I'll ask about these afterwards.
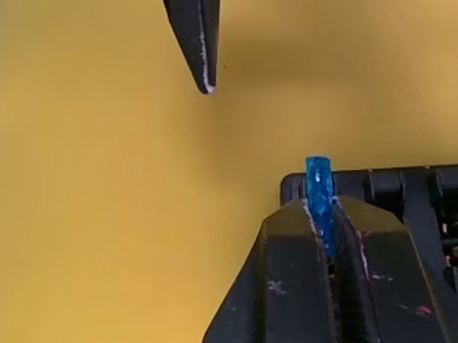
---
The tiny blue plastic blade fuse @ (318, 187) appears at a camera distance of 11.1 cm.
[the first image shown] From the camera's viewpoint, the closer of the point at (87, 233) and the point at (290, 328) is the point at (290, 328).
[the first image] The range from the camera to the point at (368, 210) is 8.9 cm.
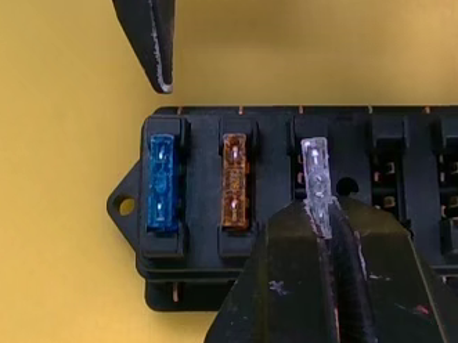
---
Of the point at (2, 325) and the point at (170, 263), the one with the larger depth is the point at (2, 325).
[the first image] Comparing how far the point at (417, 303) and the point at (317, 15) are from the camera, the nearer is the point at (417, 303).
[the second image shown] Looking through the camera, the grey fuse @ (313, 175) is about 10.7 cm away.
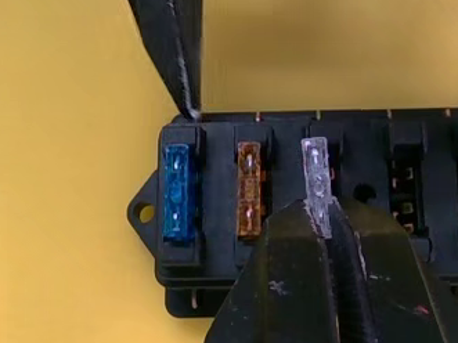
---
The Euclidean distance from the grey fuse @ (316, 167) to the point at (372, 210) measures 1.5 cm.
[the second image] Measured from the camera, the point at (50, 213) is 14.4 cm away.
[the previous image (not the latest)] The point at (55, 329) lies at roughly 13.7 cm from the camera.
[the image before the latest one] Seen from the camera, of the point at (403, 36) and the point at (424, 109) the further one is the point at (403, 36).
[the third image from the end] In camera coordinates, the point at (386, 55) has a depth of 16.7 cm.
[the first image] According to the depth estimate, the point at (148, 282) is 14.6 cm from the camera.
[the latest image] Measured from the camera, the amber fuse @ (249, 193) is 11.5 cm away.
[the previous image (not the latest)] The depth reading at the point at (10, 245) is 14.3 cm.
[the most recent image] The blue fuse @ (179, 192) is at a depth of 11.6 cm.
